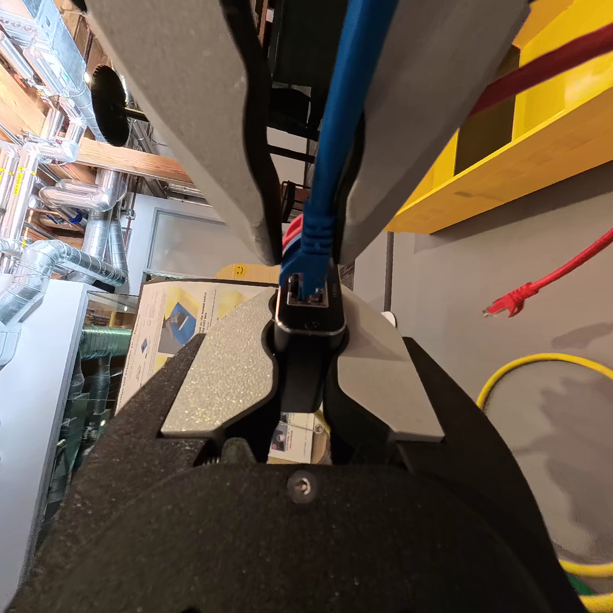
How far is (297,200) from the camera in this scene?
272.8 cm

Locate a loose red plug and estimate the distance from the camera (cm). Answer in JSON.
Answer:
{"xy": [507, 302], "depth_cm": 21.4}

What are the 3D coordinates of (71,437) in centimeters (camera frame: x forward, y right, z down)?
(290.6, -266.1, 148.1)

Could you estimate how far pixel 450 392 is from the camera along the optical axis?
0.073 metres

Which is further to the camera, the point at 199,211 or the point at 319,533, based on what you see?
the point at 199,211

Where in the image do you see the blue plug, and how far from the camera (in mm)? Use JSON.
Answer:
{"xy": [312, 252], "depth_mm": 72}

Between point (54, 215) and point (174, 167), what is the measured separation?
4.389ft

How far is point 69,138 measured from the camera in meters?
2.279

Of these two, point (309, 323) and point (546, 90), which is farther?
point (546, 90)

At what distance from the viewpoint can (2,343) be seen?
6.732 ft

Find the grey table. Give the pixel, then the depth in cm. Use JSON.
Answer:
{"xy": [464, 282], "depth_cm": 34.6}

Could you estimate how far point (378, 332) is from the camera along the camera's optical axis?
0.314ft

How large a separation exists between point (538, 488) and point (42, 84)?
3.702 meters

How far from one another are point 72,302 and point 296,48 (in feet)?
8.692

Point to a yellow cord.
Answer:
[530, 358]

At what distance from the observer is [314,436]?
0.414 metres

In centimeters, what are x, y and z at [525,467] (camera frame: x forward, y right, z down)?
(24.9, 21.2, 15.6)

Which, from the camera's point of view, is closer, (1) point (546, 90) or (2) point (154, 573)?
(2) point (154, 573)

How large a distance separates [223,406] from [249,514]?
0.028 m

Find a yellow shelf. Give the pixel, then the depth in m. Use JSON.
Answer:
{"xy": [497, 172], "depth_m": 0.235}

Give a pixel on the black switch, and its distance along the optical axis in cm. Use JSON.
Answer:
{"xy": [306, 326], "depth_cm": 7.8}

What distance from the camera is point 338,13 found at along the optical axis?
3.499ft

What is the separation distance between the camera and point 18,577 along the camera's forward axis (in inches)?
79.85
